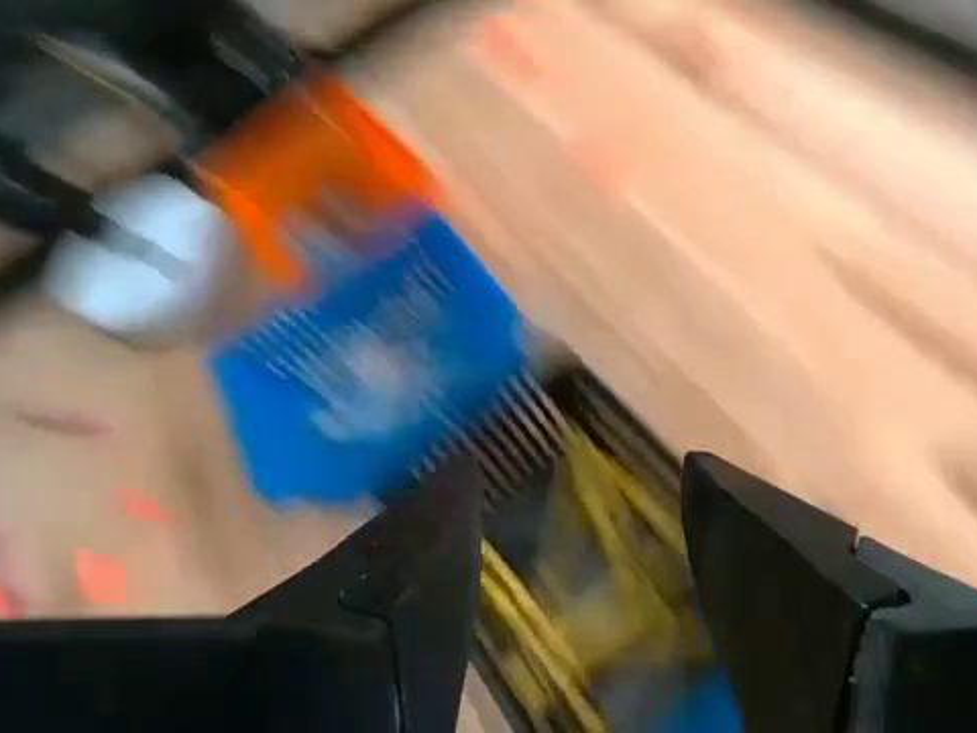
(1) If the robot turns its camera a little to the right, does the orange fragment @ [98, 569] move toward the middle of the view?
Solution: no
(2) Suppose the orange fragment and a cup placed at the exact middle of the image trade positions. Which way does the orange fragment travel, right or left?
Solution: right
